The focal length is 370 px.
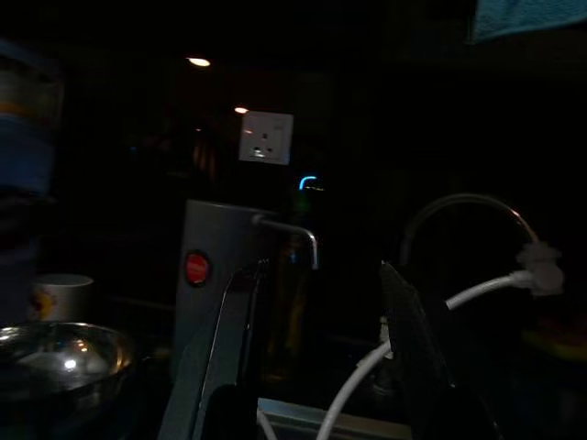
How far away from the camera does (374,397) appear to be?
1.616 feet

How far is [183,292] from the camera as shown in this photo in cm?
46.2

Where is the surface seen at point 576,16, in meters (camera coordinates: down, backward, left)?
(-0.132, -0.247, -0.191)

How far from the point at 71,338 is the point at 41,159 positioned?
0.29 metres

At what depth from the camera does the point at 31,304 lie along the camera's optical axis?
1.772 feet

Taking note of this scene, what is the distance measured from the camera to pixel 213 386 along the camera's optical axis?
0.210 ft

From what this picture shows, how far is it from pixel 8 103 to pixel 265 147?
354mm

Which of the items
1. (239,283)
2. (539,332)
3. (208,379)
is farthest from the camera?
(539,332)

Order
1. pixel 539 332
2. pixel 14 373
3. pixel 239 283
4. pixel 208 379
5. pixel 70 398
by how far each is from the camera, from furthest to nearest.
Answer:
1. pixel 539 332
2. pixel 14 373
3. pixel 70 398
4. pixel 239 283
5. pixel 208 379

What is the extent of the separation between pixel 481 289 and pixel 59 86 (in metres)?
0.65

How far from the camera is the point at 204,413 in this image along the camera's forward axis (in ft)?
0.20

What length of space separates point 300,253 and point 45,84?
1.465 ft

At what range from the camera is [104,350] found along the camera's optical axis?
0.40 meters

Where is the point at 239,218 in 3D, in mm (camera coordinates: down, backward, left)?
(6, -445, 63)

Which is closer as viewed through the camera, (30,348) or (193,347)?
(193,347)

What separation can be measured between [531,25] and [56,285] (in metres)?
0.64

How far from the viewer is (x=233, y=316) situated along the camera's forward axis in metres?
0.08

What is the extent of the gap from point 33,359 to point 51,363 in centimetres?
2.1

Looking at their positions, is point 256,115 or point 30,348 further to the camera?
point 256,115

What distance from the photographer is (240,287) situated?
3.40 inches

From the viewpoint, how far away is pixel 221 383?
2.56 inches

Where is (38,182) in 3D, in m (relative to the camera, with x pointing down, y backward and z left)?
(-0.045, -0.544, 0.376)

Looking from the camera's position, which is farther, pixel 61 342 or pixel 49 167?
pixel 49 167
